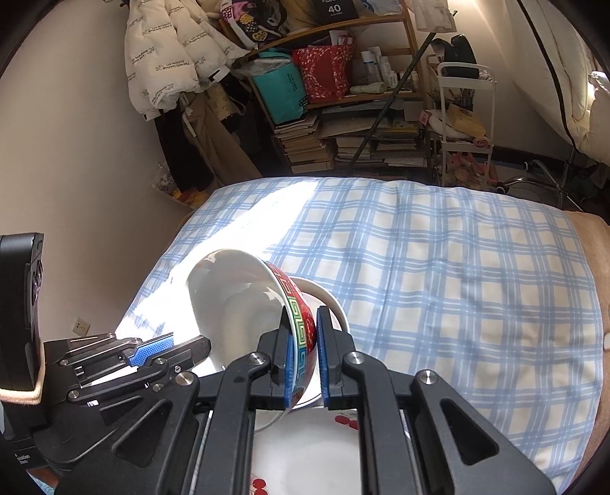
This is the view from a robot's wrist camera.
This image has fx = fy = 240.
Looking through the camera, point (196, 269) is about 5.6 inches away.
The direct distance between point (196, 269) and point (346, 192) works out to 12.6 inches.
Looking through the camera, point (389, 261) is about 11.4 inches away.
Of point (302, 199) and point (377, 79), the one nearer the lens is point (302, 199).
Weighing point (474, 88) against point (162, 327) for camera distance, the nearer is point (162, 327).
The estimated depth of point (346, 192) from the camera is 15.8 inches.
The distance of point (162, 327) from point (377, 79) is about 41.9 inches.
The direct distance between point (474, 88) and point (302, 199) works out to 24.7 inches.
